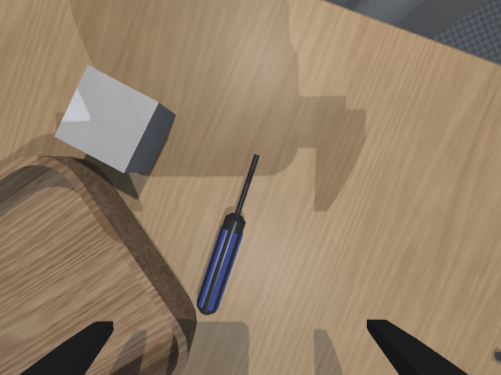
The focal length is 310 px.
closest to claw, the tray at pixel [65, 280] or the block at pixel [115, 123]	The block
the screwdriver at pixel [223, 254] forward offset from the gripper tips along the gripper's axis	7.3 centimeters
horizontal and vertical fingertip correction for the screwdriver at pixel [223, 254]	Left: 0.9 centimeters; up: 0.6 centimeters
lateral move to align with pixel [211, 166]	Left: 1.8 centimeters
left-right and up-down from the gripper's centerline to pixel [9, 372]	Left: 15.8 centimeters; down: 8.3 centimeters
